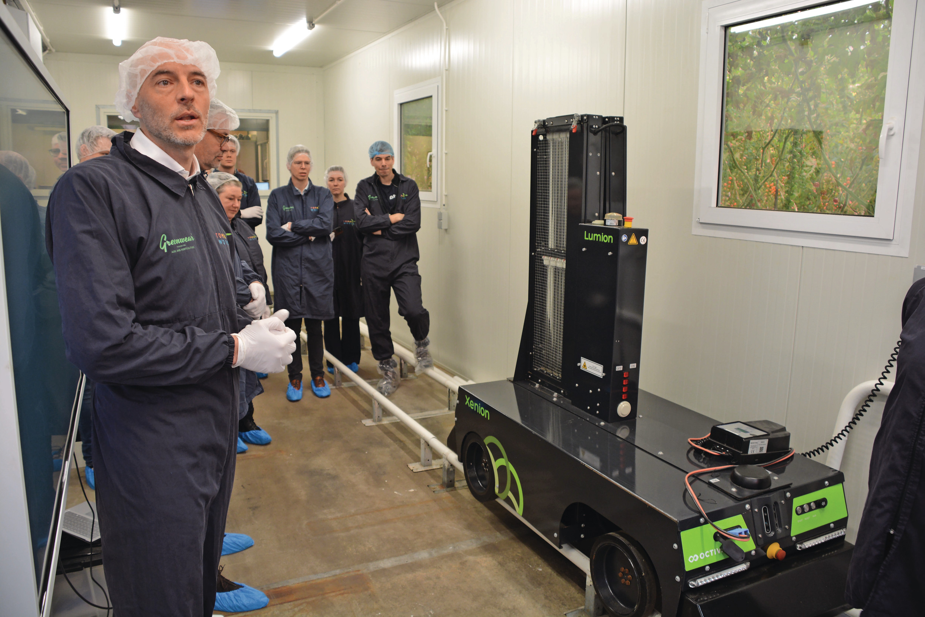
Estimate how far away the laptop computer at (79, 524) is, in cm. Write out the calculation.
Edge pixels: (84, 501), (84, 541)
Physical size ~ 12.7 cm
Size in pixels = 541 - 501 = 40 px
Focal length ~ 640 px
Distance = focal length * physical size / size in pixels = 640 * 12.7 / 40 = 203.2 cm
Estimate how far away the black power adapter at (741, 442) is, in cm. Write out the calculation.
Edge pixels: (702, 442), (789, 442)
Physical size ~ 28.1 cm
Size in pixels = 789 - 702 = 87 px
Distance = focal length * physical size / size in pixels = 640 * 28.1 / 87 = 206.7 cm
